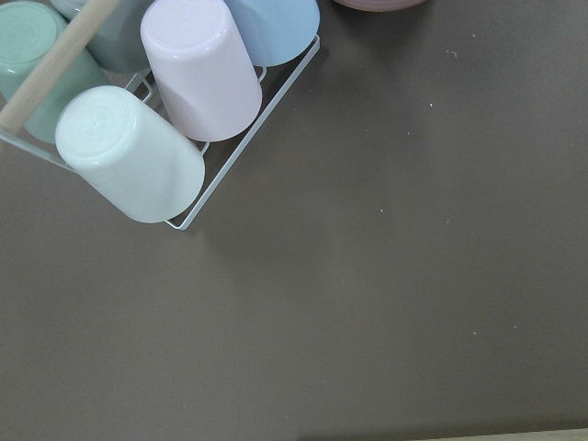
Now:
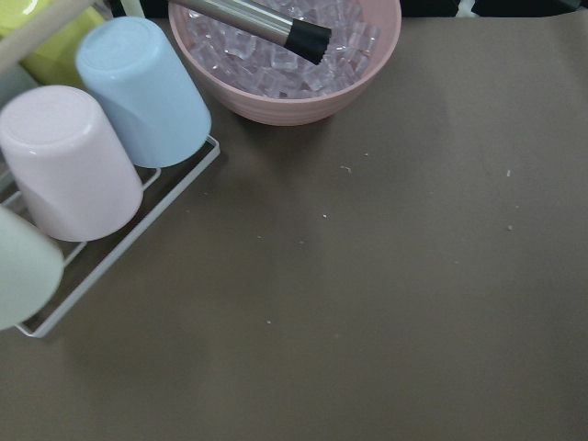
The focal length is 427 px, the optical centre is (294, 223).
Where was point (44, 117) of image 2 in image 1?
[182, 23]
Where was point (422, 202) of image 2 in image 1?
[534, 83]
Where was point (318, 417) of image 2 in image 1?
[429, 292]
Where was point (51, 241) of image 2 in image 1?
[191, 142]
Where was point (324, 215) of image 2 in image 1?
[430, 104]
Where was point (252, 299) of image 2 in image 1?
[362, 189]
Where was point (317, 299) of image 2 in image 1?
[425, 187]
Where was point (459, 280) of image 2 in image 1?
[573, 162]
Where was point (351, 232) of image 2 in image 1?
[458, 120]
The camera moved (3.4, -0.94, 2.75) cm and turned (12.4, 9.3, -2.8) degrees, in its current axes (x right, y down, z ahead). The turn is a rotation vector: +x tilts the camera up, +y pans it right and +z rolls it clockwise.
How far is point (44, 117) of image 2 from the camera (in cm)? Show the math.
In image 1: (182, 23)
Lens distortion: small
Corrected for the turn = (182, 23) rotated by (-12.4, -9.3, 2.8) degrees = (123, 113)
Parallax in x = 123 - 44 = 79 px
Pixels from centre = 123 - 294 = -171 px
Depth = (focal length · move right - pixels from centre · move ahead) / parallax = (427 · 3.4 - (-171) · 2.75) / 79 = (1451.8 - (-470.25)) / 79 = 1922.05 / 79 = 24.3 cm
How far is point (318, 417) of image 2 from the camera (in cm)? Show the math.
In image 1: (429, 292)
Lens distortion: small
Corrected for the turn = (429, 292) rotated by (-12.4, -9.3, 2.8) degrees = (356, 393)
Parallax in x = 356 - 318 = 38 px
Pixels from centre = 356 - 294 = 62 px
Depth = (focal length · move right - pixels from centre · move ahead) / parallax = (427 · 3.4 - 62 · 2.75) / 38 = (1451.8 - 170.5) / 38 = 1281.3 / 38 = 33.7 cm
